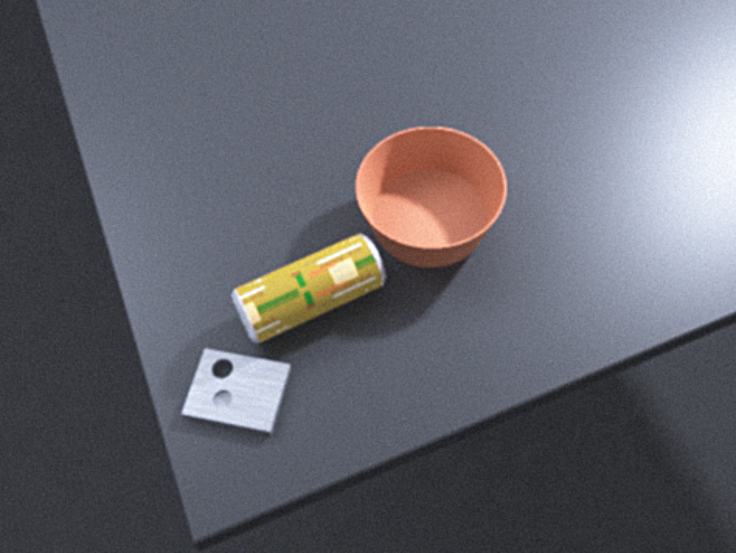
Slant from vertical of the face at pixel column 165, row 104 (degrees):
90
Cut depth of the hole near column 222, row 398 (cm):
0.5
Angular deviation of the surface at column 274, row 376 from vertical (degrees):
90
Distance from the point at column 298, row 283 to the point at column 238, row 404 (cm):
11.7
